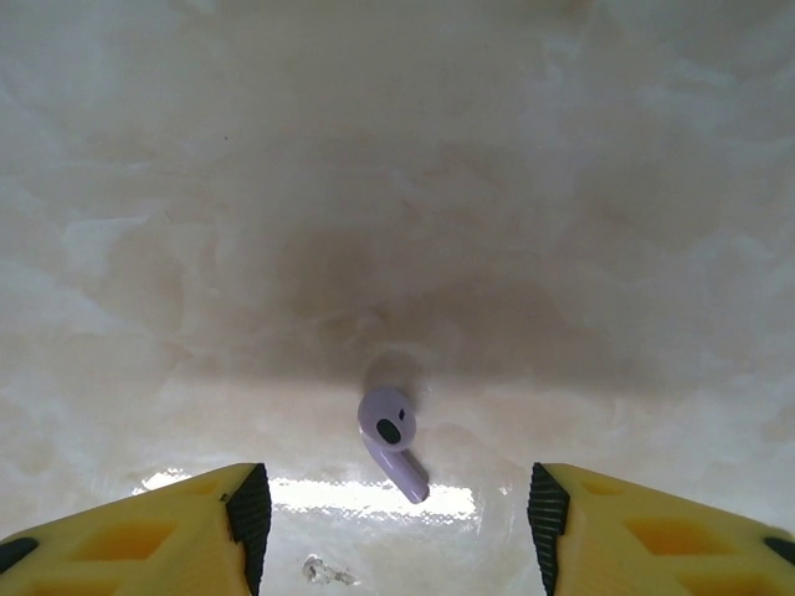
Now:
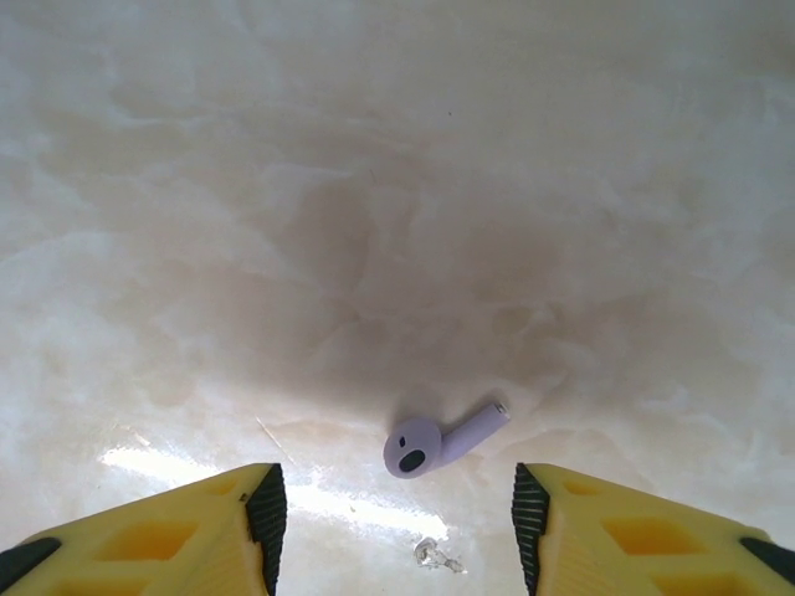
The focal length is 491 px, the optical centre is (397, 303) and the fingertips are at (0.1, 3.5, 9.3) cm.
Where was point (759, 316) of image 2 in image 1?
[594, 278]
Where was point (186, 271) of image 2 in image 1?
[20, 341]
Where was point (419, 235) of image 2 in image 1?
[225, 265]
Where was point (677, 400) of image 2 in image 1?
[525, 381]
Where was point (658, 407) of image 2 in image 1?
[509, 391]
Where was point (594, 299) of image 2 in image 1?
[415, 294]
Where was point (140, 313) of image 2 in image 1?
out of view
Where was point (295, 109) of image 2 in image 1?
[78, 166]
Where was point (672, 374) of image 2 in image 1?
[517, 355]
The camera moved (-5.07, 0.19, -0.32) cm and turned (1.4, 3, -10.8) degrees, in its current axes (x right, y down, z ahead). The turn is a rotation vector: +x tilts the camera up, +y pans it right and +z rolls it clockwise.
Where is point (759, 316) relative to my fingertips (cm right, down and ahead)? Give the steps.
Match in image 1: (594, 278)
Lens distortion: small
Corrected for the turn = (594, 278) rotated by (-1.4, -3, 10.8) degrees = (565, 325)
Shift in x = 565 - 759 = -194 px
Pixels from centre = 565 - 397 = 168 px
Depth = (focal length × move right - pixels from centre × move ahead) / shift = (491 × (-5.07) - 168 × (-0.32)) / (-194) = (-2489.37 - (-53.76)) / (-194) = -2435.61 / (-194) = 12.6 cm
Right of the camera = (x - centre x) × depth / focal length = (759 - 397) × 12.6 / 491 = 9.3 cm
Down from the camera = (y - centre y) × depth / focal length = (316 - 303) × 12.6 / 491 = 0.3 cm
From the fingertips = (right, down, depth) - fingertips = (9.3, 0.3, 12.6) - (0.1, 3.5, 9.3) = (9.2, -3.2, 3.3) cm
If I closed now, would that point be between the fingertips? no
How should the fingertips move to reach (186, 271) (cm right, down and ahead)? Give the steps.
Match in image 1: (20, 341)
Lens distortion: small
Corrected for the turn = (20, 341) rotated by (-1.4, -3, 10.8) degrees = (-24, 278)
Shift in x = -24 - 186 = -210 px
Pixels from centre = -24 - 397 = -421 px
Depth = (focal length × move right - pixels from centre × move ahead) / shift = (491 × (-5.07) - (-421) × (-0.32)) / (-210) = (-2489.37 - 134.72) / (-210) = -2624.09 / (-210) = 12.5 cm
Right of the camera = (x - centre x) × depth / focal length = (186 - 397) × 12.5 / 491 = -5.4 cm
Down from the camera = (y - centre y) × depth / focal length = (271 - 303) × 12.5 / 491 = -0.8 cm
From the fingertips = (right, down, depth) - fingertips = (-5.4, -0.8, 12.5) - (0.1, 3.5, 9.3) = (-5.5, -4.3, 3.2) cm
If I closed now, would that point be between the fingertips? no
